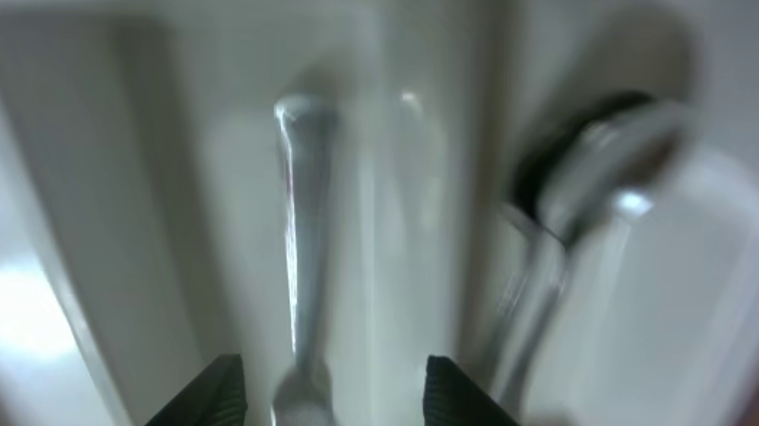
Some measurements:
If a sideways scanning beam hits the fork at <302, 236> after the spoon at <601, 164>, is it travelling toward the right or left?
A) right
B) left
B)
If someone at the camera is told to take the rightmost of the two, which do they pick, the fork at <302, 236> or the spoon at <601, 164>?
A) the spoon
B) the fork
A)
